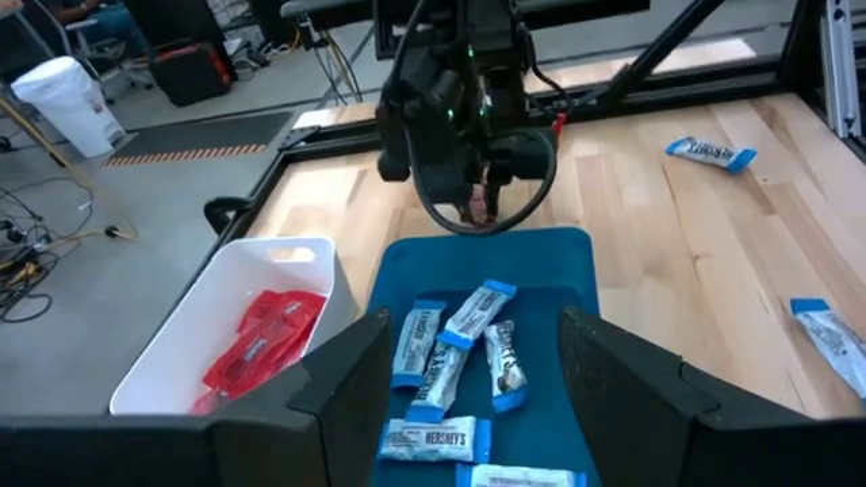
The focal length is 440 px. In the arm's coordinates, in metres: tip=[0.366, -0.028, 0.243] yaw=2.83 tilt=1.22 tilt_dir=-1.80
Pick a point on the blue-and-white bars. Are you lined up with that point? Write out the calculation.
Blue-and-white bars: pixel (460, 359)
Where the gripper would land if it went straight down: below the picture
Error right in the picture ≈ -0.039 m
Error up in the picture ≈ 0.150 m
Picture right, in the arm's axes = (cos(yaw), sin(yaw)) = (cos(2.83), sin(2.83)) = (-0.952, 0.307)
Picture up, in the arm's axes = (-sin(yaw), cos(yaw)) = (-0.307, -0.952)
Move = error right * picture right + error up * picture up = -0.039 * (-0.952, 0.307) + 0.150 * (-0.307, -0.952) = (-0.009, -0.155) m
Goal = tip + move = (0.366, -0.028) + (-0.009, -0.155) = (0.357, -0.183) m
Length of the move = sqrt((-0.009)^2 + (-0.155)^2) = 0.155 m
Lined up (within 0.02 m)? 0.155 >= 0.02, so no
